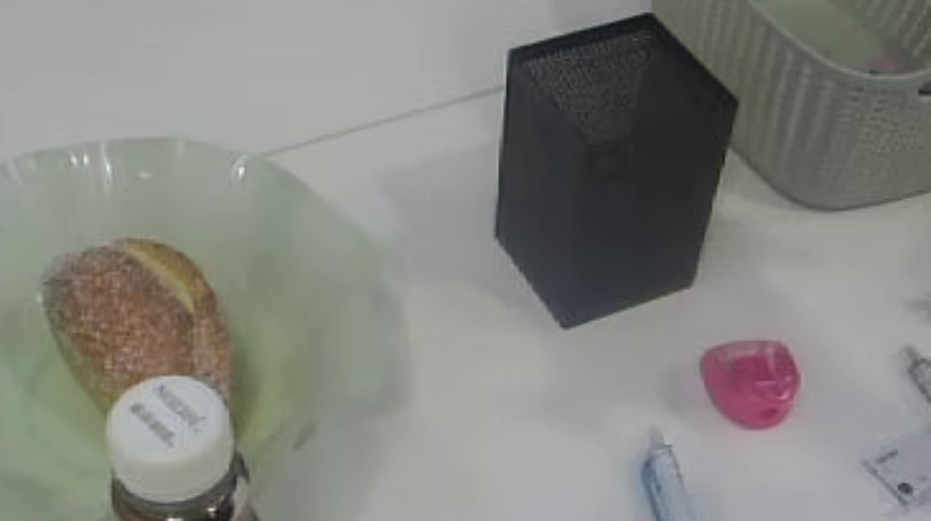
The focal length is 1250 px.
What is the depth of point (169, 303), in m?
0.496
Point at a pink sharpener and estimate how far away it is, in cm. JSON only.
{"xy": [751, 379], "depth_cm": 53.3}
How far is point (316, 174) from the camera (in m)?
0.645
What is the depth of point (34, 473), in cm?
51.1
